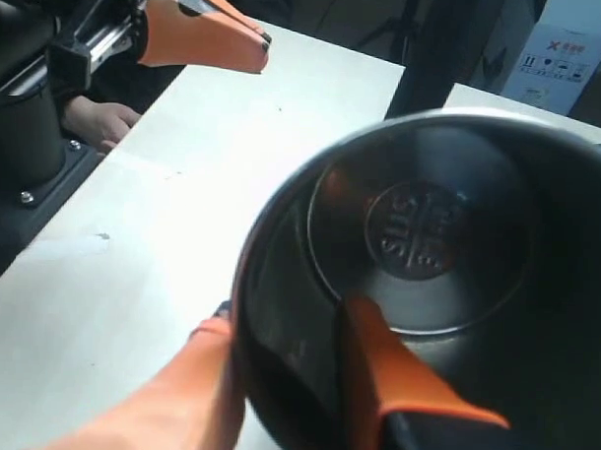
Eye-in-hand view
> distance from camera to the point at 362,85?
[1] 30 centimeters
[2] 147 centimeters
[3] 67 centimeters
[3] 67 centimeters
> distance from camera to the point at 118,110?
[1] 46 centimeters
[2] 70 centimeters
[2] 70 centimeters
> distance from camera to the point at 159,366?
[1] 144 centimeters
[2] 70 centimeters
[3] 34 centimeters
[3] 34 centimeters
